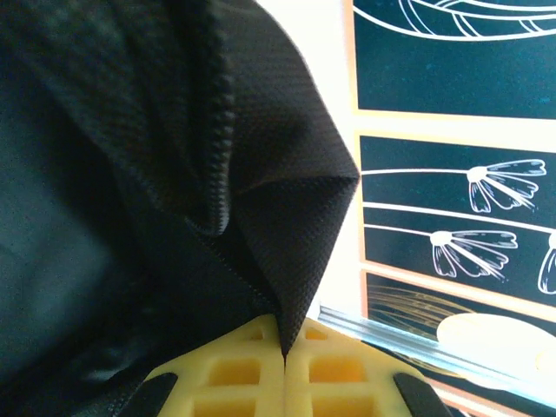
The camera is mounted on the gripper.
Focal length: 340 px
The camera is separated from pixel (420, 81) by 423mm.
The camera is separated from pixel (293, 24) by 440mm.
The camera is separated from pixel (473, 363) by 799mm.
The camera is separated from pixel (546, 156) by 419mm.
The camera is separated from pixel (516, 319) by 647mm.
